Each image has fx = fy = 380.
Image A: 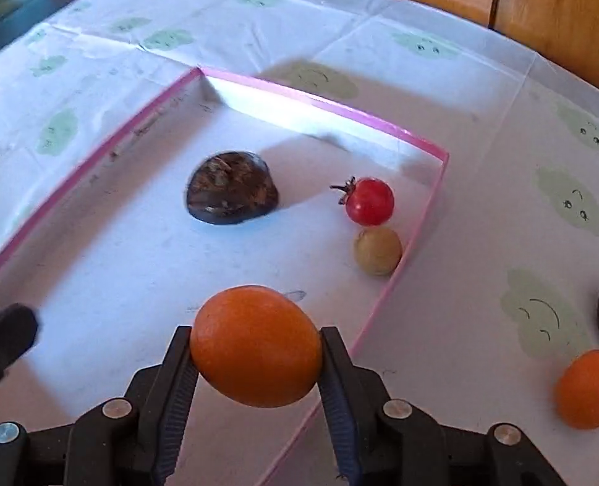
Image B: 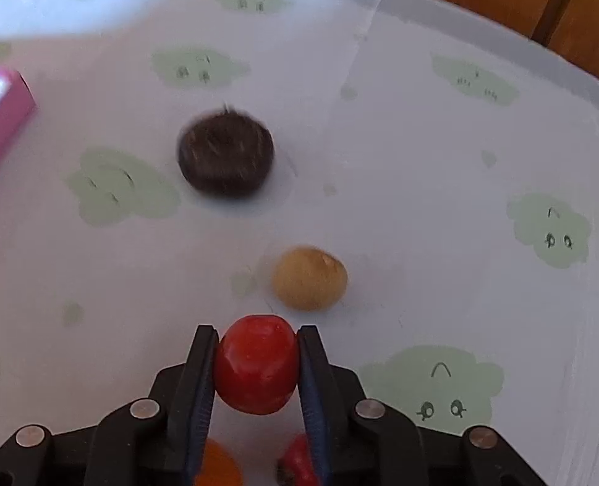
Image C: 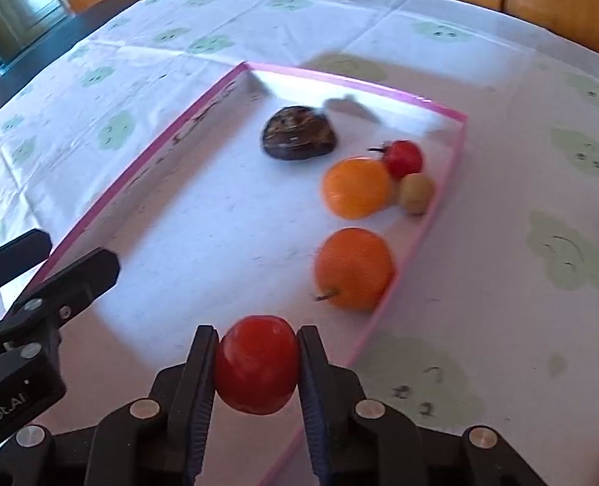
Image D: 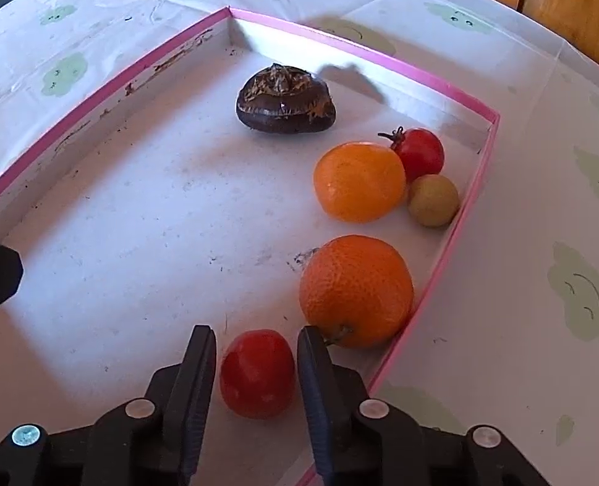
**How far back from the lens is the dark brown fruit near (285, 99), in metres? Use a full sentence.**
Along the camera's viewing axis, the dark brown fruit near (285, 99) is 0.173 meters out.

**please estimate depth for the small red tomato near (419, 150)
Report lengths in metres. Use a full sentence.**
The distance from the camera to the small red tomato near (419, 150) is 0.165 meters.

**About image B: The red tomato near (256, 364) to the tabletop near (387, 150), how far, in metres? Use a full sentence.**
In the real scene, the red tomato near (256, 364) and the tabletop near (387, 150) are separated by 0.139 meters, point to point.

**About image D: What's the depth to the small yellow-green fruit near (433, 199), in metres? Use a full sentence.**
Seen from the camera, the small yellow-green fruit near (433, 199) lies at a depth of 0.154 meters.

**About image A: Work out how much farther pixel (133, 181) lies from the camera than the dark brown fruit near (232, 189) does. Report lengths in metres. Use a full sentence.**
Taking the dark brown fruit near (232, 189) as the reference, pixel (133, 181) is farther away by 0.039 meters.

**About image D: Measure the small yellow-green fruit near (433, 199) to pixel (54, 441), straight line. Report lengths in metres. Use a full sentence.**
The 3D distance between the small yellow-green fruit near (433, 199) and pixel (54, 441) comes to 0.156 meters.

